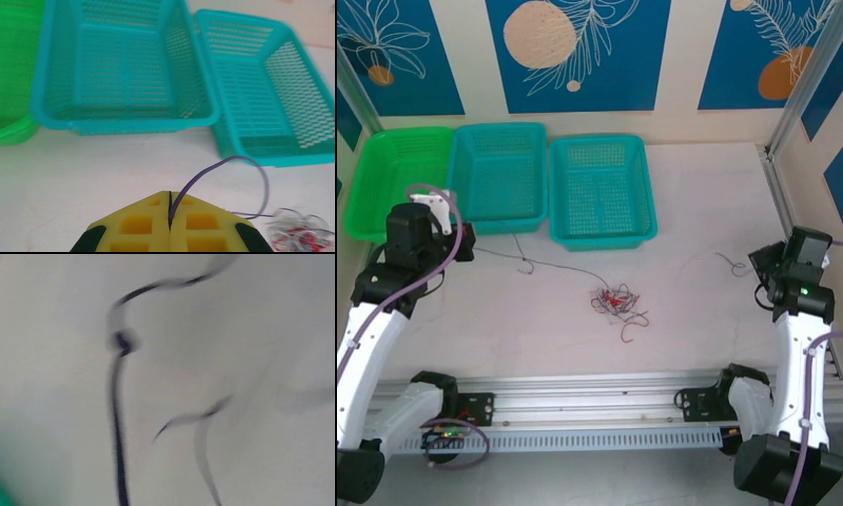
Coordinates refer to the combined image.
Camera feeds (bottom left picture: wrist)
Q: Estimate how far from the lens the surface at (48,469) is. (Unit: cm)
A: It's about 39.3 cm away.
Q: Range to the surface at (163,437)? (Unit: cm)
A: I'd estimate 31.2 cm.
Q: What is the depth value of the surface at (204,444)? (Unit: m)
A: 0.289 m.
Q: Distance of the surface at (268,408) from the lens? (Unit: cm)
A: The camera is 26.4 cm from the surface at (268,408).
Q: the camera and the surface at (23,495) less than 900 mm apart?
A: yes
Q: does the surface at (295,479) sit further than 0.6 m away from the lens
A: no
